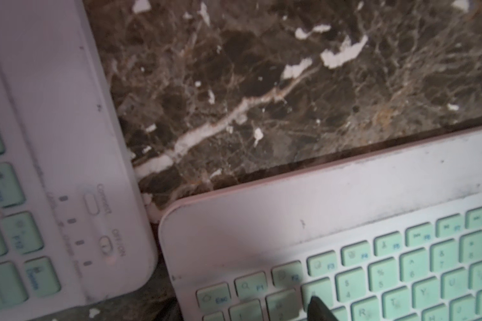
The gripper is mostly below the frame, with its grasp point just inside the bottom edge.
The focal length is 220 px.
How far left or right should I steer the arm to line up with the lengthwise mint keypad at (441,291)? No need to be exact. About 4 in right.
